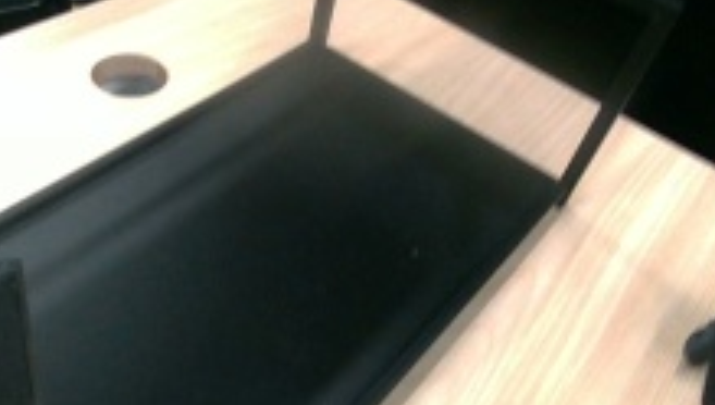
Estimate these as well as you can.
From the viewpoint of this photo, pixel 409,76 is 0.55 m away.
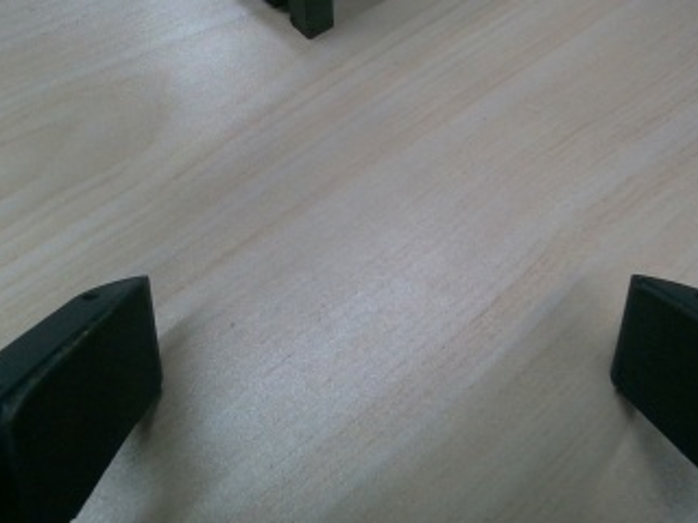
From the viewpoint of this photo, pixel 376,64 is 0.20 m away.
